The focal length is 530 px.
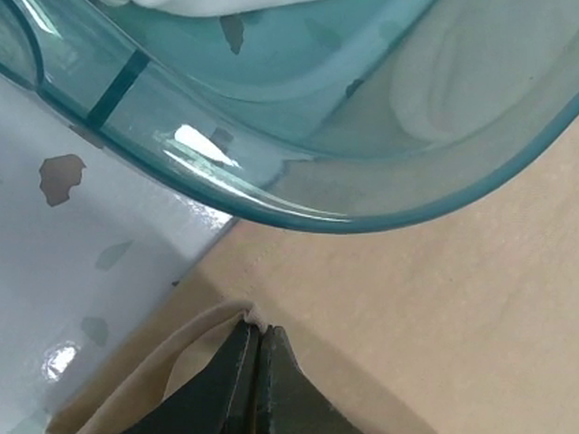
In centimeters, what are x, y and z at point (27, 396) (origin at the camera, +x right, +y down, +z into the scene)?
(-8.6, 5.9, 17.1)

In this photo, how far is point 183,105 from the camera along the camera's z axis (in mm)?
94

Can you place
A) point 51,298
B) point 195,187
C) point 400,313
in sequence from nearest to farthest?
1. point 195,187
2. point 51,298
3. point 400,313

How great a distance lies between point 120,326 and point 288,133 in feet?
0.288

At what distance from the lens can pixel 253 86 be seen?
182 millimetres

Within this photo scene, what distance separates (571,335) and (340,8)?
202 mm

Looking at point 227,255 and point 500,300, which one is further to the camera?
point 500,300

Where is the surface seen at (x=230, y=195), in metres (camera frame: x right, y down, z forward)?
(-0.011, -0.004, 0.099)

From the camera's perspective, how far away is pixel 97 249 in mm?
173

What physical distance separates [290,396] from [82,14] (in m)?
0.071

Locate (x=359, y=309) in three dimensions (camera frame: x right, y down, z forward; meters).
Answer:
(0.029, 0.038, 0.216)

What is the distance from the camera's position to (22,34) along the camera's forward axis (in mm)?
82

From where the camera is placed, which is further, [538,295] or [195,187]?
[538,295]

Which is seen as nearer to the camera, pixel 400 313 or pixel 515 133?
pixel 515 133

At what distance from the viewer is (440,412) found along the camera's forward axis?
0.244 m

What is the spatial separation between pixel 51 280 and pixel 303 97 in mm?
104

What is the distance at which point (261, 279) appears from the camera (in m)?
0.197

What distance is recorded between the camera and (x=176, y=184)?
96mm

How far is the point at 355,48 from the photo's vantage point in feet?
0.638

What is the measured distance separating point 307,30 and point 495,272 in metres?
0.136

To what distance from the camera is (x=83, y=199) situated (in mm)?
168

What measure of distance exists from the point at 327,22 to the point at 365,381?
143 mm

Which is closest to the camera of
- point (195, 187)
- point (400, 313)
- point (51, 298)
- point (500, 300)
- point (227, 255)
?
point (195, 187)
